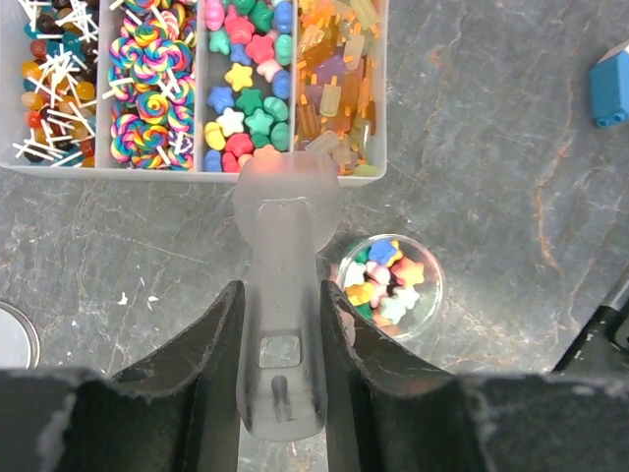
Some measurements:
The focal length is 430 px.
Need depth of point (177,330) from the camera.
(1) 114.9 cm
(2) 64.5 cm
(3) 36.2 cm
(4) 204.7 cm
(3)
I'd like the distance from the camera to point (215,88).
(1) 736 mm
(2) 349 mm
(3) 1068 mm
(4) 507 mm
(2)
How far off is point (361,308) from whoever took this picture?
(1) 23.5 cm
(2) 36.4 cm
(2)
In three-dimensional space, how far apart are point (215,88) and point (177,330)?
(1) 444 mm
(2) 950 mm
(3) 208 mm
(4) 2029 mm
(3)
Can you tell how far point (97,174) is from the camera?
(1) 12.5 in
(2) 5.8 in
(1)
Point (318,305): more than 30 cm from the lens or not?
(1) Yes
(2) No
(2)
